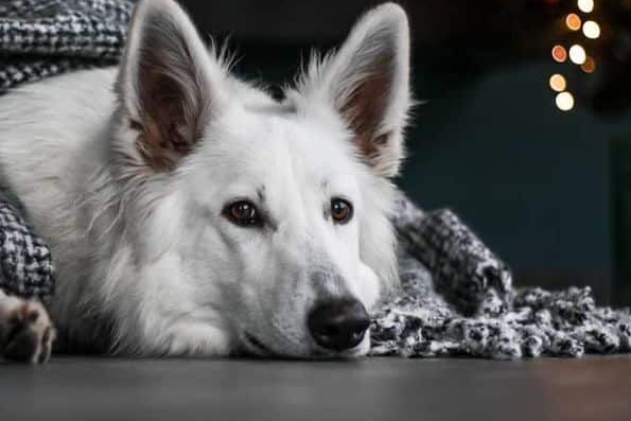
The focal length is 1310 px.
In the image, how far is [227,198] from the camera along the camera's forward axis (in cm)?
176

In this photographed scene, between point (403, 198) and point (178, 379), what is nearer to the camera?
point (178, 379)

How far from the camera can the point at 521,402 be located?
1.30 meters

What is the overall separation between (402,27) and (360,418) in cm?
88

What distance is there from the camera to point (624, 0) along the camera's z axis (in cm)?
353

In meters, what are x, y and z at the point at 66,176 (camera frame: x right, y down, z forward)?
(-0.36, -0.05, 1.89)

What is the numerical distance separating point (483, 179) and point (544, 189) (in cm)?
25

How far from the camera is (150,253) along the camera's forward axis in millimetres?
1788

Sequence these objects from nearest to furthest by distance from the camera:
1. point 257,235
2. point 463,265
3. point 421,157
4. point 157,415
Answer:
point 157,415 → point 257,235 → point 463,265 → point 421,157

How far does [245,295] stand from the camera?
5.64 ft

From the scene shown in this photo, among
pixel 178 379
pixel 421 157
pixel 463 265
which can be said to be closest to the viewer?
pixel 178 379

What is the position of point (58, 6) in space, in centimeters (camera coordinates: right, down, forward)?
(-42, -34, 213)

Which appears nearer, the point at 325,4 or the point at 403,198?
the point at 403,198

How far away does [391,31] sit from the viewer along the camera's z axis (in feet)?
6.33

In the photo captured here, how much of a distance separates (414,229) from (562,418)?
3.70 feet

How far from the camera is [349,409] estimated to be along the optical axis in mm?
1228

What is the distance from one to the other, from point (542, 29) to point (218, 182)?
237 cm

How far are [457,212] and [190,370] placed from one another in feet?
11.0

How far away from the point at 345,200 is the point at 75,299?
1.33 ft

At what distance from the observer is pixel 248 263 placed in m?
1.72

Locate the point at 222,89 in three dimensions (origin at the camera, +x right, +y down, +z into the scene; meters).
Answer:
(-0.13, -0.17, 1.85)

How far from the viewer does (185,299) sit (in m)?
1.78

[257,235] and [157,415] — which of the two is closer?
[157,415]
